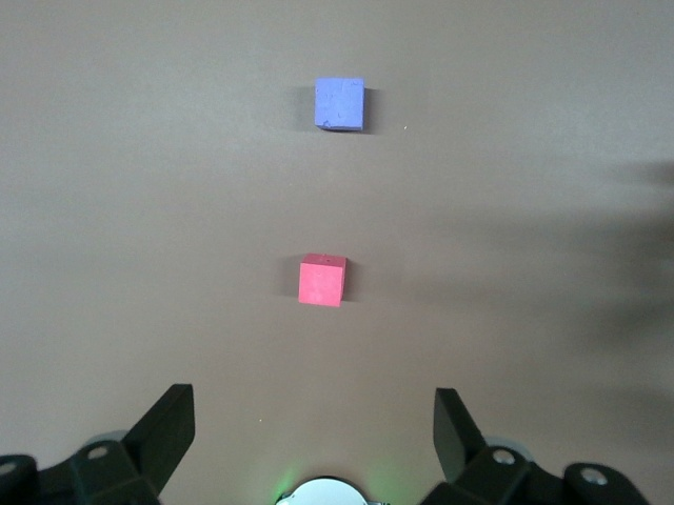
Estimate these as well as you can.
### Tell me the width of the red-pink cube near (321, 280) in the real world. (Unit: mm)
I'd put it at 63mm.

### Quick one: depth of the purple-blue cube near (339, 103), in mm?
I'd estimate 517mm.

